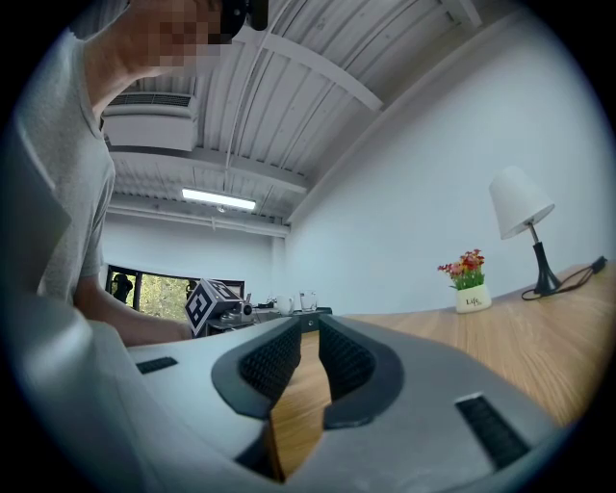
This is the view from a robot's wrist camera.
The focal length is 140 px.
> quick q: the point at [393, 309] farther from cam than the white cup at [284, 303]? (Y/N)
Y
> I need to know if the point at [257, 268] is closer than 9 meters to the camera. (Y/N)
Y
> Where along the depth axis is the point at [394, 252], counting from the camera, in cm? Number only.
117.8
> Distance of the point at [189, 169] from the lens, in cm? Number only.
196.9
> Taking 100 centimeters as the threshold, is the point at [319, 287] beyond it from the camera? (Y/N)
Y
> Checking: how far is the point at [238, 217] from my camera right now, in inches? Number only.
120.5
